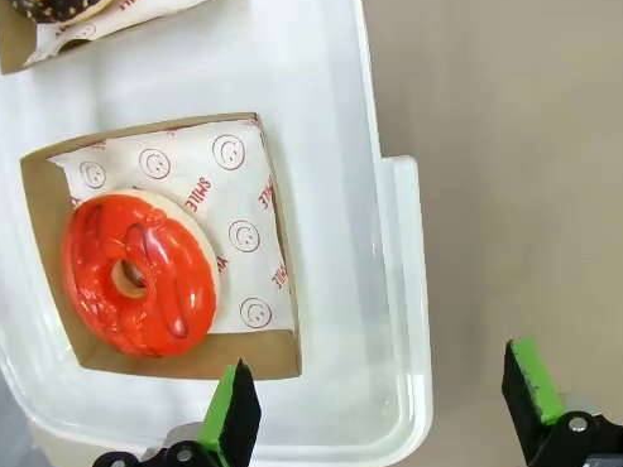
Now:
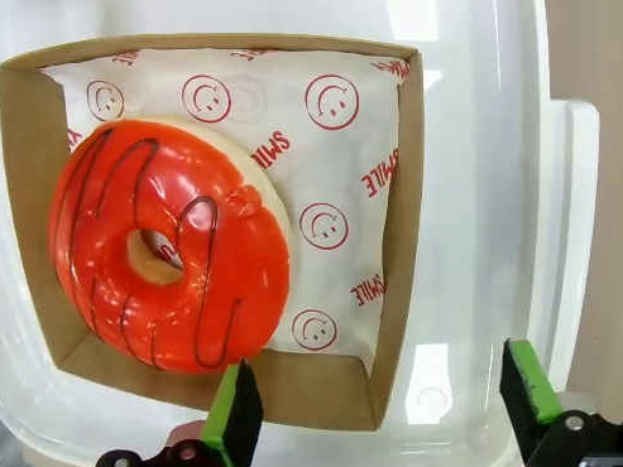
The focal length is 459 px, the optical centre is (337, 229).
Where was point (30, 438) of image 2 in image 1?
[45, 421]
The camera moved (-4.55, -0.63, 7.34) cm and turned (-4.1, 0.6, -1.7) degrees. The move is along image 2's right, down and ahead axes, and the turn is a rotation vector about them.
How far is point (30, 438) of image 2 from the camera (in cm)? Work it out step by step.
Same point in image 1: (45, 421)
Lens distortion: too large to triangulate
Depth: about 20.9 cm
